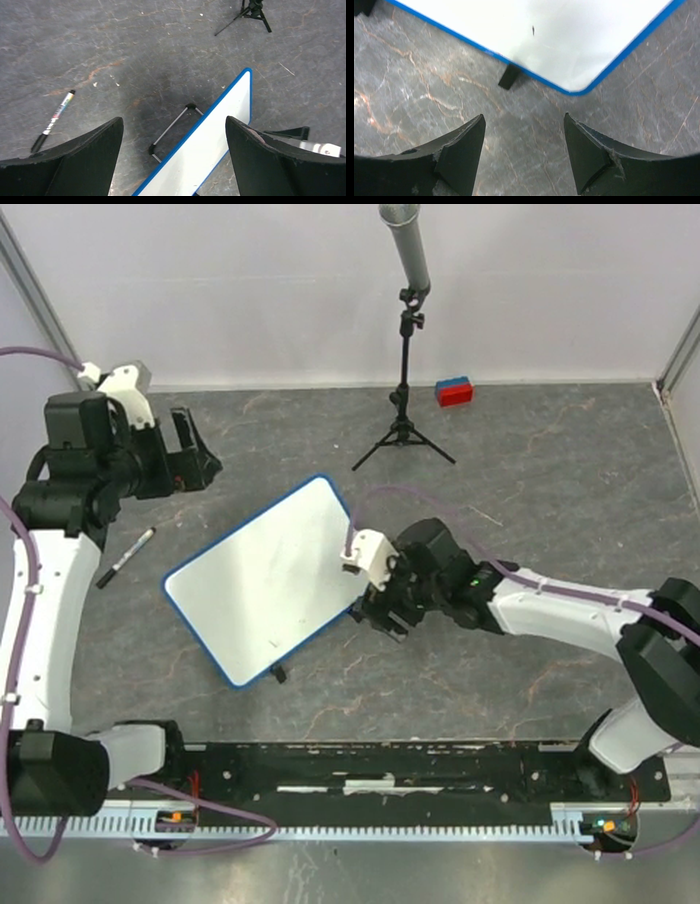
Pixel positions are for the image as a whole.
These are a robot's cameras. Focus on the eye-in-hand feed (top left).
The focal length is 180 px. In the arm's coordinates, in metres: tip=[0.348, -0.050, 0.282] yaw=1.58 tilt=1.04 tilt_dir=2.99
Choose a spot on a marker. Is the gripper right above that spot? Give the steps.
Marker: pixel (55, 120)
Spot straight below the gripper: (144, 121)
Offset right in the picture ≈ -0.180 m
Offset up in the picture ≈ 0.005 m
Picture right, in the arm's axes = (cos(yaw), sin(yaw)) = (cos(1.58), sin(1.58)) = (-0.009, 1.000)
Picture up, in the arm's axes = (-sin(yaw), cos(yaw)) = (-1.000, -0.009)
Move = offset right × picture right + offset up × picture up = -0.180 × (-0.009, 1.000) + 0.005 × (-1.000, -0.009) = (-0.003, -0.180) m
Target = tip + move = (0.348, -0.050) + (-0.003, -0.180) = (0.345, -0.230) m
Length of the move = √((-0.003)² + (-0.180)²) = 0.180 m
Lined up (within 0.02 m)? 0.180 ≥ 0.02, so no
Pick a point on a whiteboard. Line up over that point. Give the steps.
Whiteboard: pixel (212, 151)
Spot straight below the gripper: (144, 121)
Offset right in the picture ≈ 0.127 m
Offset up in the picture ≈ -0.060 m
Picture right, in the arm's axes = (cos(yaw), sin(yaw)) = (cos(1.58), sin(1.58)) = (-0.009, 1.000)
Picture up, in the arm's axes = (-sin(yaw), cos(yaw)) = (-1.000, -0.009)
Move = offset right × picture right + offset up × picture up = 0.127 × (-0.009, 1.000) + (-0.060) × (-1.000, -0.009) = (0.059, 0.128) m
Target = tip + move = (0.348, -0.050) + (0.059, 0.128) = (0.407, 0.078) m
Length of the move = √(0.059² + 0.128²) = 0.141 m
Already lined up (within 0.02 m)? 0.141 ≥ 0.02, so no
